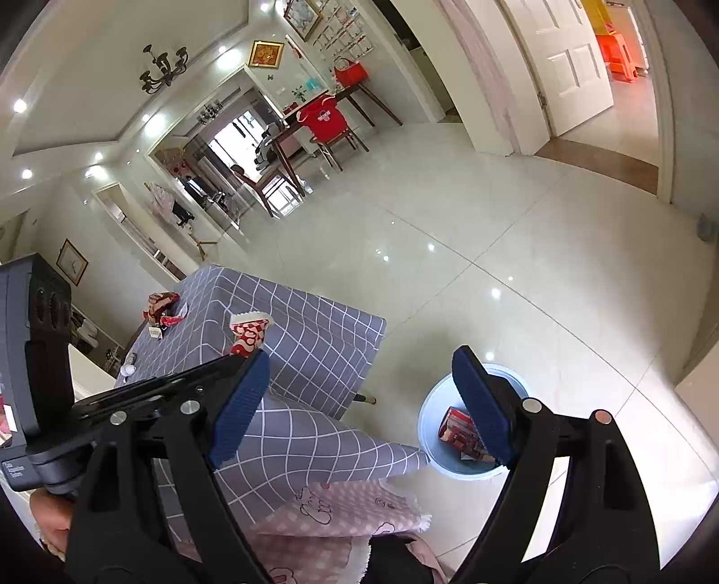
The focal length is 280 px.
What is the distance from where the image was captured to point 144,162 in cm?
327.0

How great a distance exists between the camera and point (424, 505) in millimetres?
568

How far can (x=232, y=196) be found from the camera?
4697 mm

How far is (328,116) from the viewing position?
8.135ft

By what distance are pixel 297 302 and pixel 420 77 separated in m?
2.66

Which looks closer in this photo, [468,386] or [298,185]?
[468,386]

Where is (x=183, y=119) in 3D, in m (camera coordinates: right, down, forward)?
(-2.944, -2.639, 3.360)

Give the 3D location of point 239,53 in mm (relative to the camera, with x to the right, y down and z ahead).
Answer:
(-1975, -3670, 3097)

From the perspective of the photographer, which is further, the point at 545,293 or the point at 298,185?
the point at 298,185

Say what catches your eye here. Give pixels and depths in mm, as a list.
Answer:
- white bin [434,454]: 474 mm
- grey checked cloth [315,333]: 475 mm

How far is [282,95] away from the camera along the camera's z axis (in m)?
3.74

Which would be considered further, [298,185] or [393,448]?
[298,185]

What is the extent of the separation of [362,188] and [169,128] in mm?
3729

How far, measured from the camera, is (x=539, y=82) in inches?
40.65

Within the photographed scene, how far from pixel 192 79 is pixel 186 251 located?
115.32 inches

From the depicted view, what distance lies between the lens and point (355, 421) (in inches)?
35.04

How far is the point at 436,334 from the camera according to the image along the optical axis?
95.7 cm

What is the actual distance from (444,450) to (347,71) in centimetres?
340.3
